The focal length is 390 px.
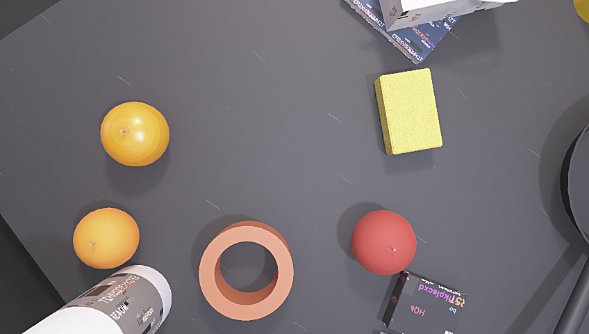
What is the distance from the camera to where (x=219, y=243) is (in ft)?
1.533

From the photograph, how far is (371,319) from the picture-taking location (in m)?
0.525

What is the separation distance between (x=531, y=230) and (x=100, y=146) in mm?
585

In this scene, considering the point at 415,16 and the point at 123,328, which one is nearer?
the point at 123,328

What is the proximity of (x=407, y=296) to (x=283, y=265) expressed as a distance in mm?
166

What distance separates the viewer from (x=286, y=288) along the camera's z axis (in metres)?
0.471

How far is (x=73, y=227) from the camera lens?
0.505 meters

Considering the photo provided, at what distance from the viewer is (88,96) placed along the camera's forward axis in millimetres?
507

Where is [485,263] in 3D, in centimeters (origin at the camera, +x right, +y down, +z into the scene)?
(25.8, 13.0, 53.4)

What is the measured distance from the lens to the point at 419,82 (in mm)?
494

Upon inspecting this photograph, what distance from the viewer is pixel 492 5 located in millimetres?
506

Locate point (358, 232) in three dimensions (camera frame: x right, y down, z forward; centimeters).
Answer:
(7.7, 7.8, 47.4)

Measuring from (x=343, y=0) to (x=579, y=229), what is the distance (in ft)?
1.381

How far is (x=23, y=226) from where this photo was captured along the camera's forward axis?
50.2cm

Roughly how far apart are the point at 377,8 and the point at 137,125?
333mm

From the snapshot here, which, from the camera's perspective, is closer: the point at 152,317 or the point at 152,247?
the point at 152,317

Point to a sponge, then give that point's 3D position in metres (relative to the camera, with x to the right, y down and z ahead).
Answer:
[407,111], at (0.141, -0.069, 0.493)

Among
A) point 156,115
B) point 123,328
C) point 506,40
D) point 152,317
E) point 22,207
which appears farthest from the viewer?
point 506,40

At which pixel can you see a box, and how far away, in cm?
(422, 306), 50.1 cm
